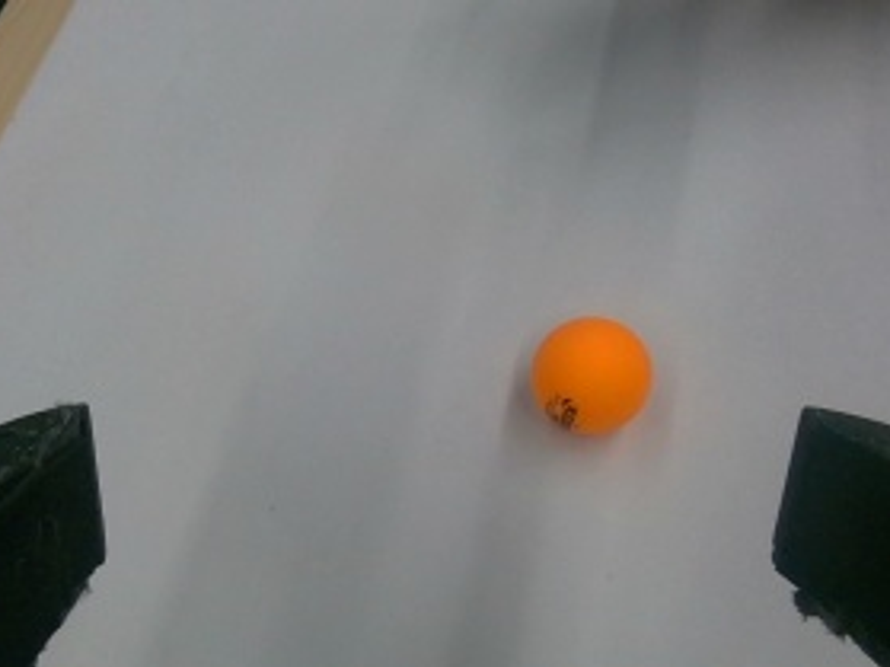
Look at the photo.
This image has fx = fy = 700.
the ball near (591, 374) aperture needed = 3.9 cm.
